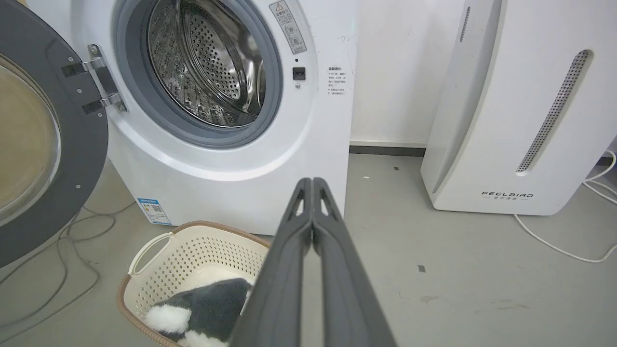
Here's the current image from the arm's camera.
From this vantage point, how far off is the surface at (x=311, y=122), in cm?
45.6
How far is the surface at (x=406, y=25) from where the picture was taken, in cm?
75.0
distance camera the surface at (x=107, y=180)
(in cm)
101.0
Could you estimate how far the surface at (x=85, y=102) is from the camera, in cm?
44.7
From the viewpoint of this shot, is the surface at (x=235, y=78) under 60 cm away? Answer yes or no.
no
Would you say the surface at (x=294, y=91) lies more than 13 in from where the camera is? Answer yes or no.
yes
